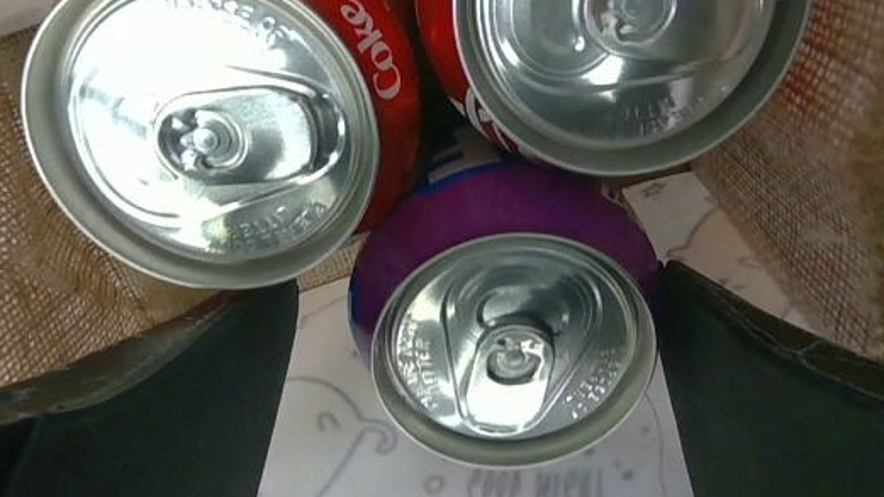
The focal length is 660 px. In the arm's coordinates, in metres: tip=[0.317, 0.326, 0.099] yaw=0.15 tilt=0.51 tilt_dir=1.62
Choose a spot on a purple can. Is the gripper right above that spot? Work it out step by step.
Purple can: at (501, 318)
Going straight down, the gripper lands at: (471, 283)
Offset right in the image ≈ 0.003 m
Offset up in the image ≈ 0.010 m (measured parallel to the ground, though from here the point appears below the landing spot)
Image right, in the arm's axes = (cos(yaw), sin(yaw)) = (cos(0.15), sin(0.15)) = (0.989, 0.149)
Image up, in the arm's axes = (-sin(yaw), cos(yaw)) = (-0.149, 0.989)
Move = offset right × image right + offset up × image up = 0.003 × (0.989, 0.149) + 0.010 × (-0.149, 0.989) = (0.001, 0.010) m
Goal = tip + move = (0.317, 0.326) + (0.001, 0.010) = (0.318, 0.336) m
Length of the move = √(0.001² + 0.010²) = 0.010 m
Lined up (within 0.02 m)? 0.010 < 0.02, so yes
